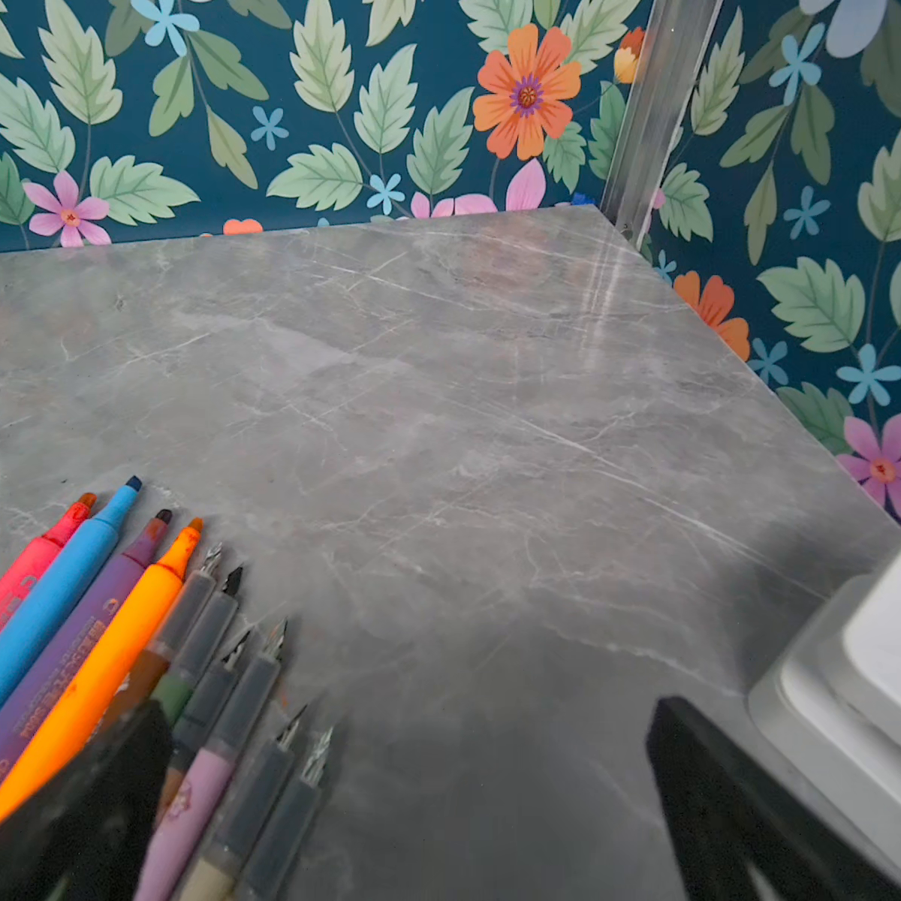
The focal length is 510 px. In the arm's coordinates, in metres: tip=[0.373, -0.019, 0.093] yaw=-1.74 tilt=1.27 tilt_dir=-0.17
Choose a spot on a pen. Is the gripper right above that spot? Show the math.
Pen: pixel (15, 649)
Where the gripper would land: (406, 825)
Error right in the picture ≈ -0.131 m
Error up in the picture ≈ 0.044 m
Picture right, in the arm's axes = (cos(yaw), sin(yaw)) = (cos(-1.74), sin(-1.74)) = (-0.168, -0.986)
Picture up, in the arm's axes = (-sin(yaw), cos(yaw)) = (0.986, -0.168)
Move = error right × picture right + error up × picture up = -0.131 × (-0.168, -0.986) + 0.044 × (0.986, -0.168) = (0.065, 0.122) m
New position = tip + move = (0.373, -0.019) + (0.065, 0.122) = (0.438, 0.103) m
Distance to move = √(0.065² + 0.122²) = 0.138 m
Lined up (within 0.02 m)? 0.138 ≥ 0.02, so no
